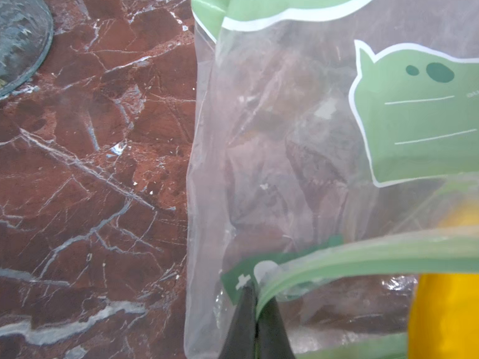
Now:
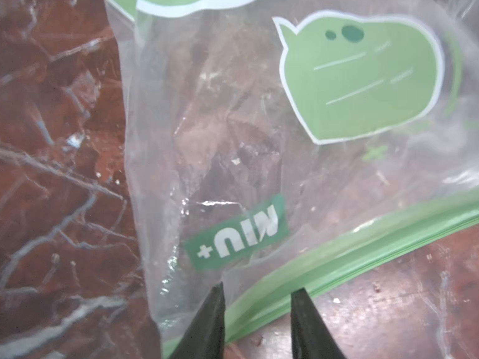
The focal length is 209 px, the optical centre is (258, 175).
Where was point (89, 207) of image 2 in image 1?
[123, 213]
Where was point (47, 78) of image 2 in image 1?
[101, 88]
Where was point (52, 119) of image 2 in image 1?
[100, 127]
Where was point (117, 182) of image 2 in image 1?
[151, 192]
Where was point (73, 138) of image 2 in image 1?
[116, 147]
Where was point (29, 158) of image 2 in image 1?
[78, 161]
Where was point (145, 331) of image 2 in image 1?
[161, 342]
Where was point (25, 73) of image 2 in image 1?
[83, 82]
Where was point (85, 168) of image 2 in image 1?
[124, 176]
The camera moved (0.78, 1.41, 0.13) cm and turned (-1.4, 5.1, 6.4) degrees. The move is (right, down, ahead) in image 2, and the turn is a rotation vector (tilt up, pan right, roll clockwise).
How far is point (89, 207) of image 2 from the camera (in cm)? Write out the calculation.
Same point in image 1: (123, 213)
Lens distortion: small
With the camera's turn undone = (123, 213) rotated by (1.4, -5.1, -6.4) degrees = (101, 227)
Shift in y = 227 - 207 = 20 px
Pixels from centre = 227 - 175 = 52 px
Depth = (focal length · move down - pixels from centre · move ahead) / shift = (209 · 1.41 - 52 · 0.13) / 20 = (294.69 - 6.76) / 20 = 287.93 / 20 = 14.4 cm
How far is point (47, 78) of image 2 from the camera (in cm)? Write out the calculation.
Same point in image 1: (101, 88)
Lens distortion: small, but non-square pixels can throw off triangulation
Estimated depth ≈ 16.9 cm
